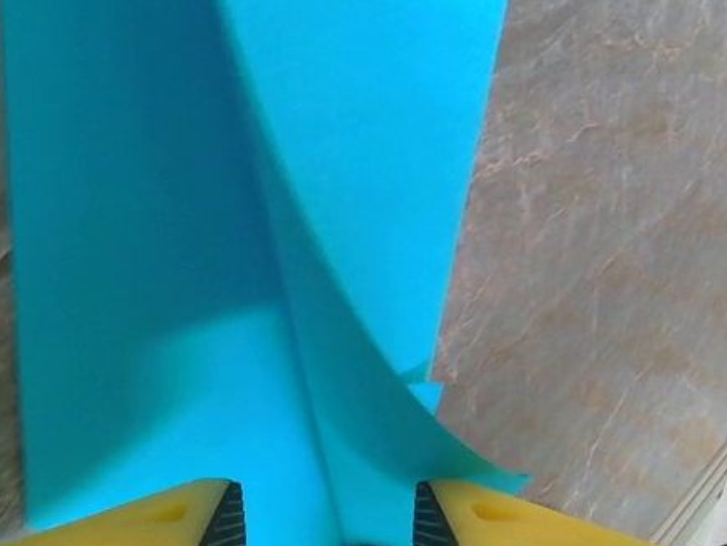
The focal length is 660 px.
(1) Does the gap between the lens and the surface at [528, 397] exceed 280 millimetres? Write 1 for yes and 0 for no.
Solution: 0
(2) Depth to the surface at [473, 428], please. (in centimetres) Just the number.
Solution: 19.3
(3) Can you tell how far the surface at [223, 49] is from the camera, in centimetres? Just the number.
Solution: 9.1
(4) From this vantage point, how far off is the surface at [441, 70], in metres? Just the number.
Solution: 0.127
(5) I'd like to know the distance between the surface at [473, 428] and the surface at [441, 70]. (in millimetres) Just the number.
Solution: 108
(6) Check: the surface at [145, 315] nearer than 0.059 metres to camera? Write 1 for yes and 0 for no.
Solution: 0
